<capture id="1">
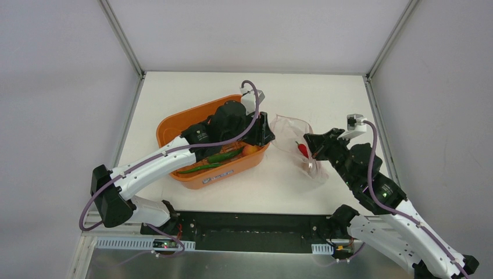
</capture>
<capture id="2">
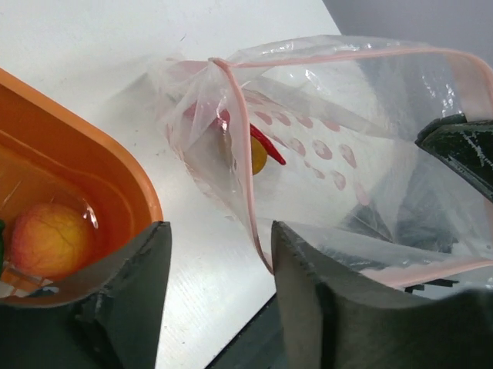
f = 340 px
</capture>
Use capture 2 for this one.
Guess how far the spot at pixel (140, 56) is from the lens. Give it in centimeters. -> 40.2 cm from the camera.
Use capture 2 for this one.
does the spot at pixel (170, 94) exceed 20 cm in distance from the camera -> Yes
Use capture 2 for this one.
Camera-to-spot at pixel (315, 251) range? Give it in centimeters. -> Roughly 10.5 cm.
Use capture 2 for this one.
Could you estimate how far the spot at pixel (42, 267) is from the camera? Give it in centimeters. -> Depth: 24.8 cm.
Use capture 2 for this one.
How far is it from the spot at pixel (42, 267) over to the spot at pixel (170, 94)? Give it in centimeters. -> My estimate is 23.9 cm.
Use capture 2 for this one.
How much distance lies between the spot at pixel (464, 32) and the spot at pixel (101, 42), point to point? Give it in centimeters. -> That's roughly 53.3 cm.
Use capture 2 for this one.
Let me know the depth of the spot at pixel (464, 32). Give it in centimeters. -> Looks like 53.3 cm.
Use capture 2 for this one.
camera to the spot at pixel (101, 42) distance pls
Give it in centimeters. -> Roughly 38.0 cm.
